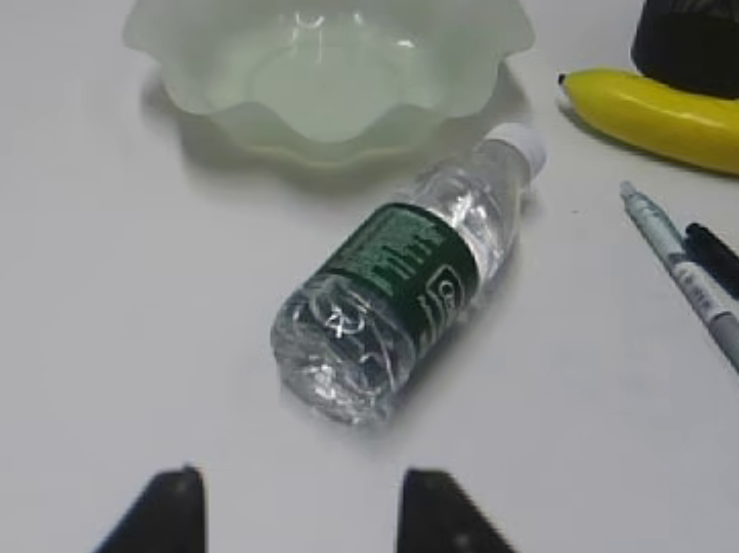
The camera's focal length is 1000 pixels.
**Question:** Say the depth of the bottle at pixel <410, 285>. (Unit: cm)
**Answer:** 41.6

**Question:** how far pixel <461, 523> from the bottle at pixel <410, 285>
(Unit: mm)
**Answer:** 313

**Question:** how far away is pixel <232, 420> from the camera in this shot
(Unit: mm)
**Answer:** 424

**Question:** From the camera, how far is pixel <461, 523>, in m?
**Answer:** 0.103

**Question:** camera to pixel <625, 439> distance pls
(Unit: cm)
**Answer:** 43.2

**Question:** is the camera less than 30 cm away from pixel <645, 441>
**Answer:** No

